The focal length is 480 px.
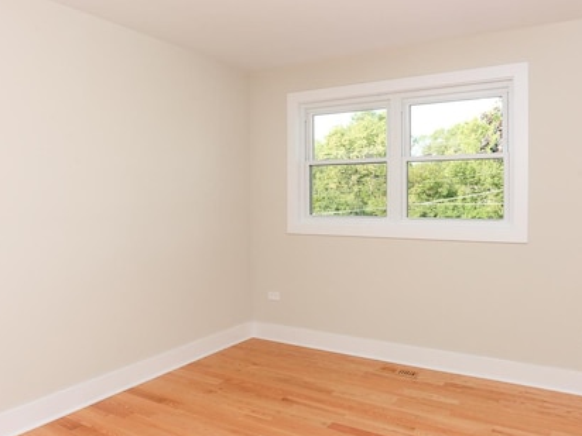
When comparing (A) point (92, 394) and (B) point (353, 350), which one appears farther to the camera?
(B) point (353, 350)

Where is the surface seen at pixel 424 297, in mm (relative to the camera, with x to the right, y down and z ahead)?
(1052, 621, 3759)

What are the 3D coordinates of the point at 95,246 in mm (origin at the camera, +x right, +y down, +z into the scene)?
(-1285, 185, 3219)

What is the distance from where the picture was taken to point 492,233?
3.48 meters

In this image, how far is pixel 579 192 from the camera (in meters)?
3.17

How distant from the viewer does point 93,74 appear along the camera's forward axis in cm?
318

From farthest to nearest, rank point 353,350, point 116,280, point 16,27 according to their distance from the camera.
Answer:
point 353,350 → point 116,280 → point 16,27

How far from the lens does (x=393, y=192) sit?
3.96m

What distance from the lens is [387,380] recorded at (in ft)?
11.4

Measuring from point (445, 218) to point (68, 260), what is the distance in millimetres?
2723

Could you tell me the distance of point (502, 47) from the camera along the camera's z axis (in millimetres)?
3372

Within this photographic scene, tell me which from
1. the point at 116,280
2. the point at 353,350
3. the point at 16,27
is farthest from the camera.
the point at 353,350

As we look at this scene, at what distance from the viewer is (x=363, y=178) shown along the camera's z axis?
13.7 ft

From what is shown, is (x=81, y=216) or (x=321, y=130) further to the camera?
(x=321, y=130)

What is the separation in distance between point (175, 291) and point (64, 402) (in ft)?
3.61

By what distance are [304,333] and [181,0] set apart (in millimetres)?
2861

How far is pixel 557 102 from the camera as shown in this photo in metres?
3.22

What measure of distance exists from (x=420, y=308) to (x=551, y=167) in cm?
142

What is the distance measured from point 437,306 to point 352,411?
3.79 ft

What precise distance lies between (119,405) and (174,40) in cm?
260

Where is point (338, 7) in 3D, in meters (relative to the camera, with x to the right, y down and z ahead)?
(0.30, -1.31, 2.97)

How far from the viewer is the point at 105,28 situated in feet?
10.6
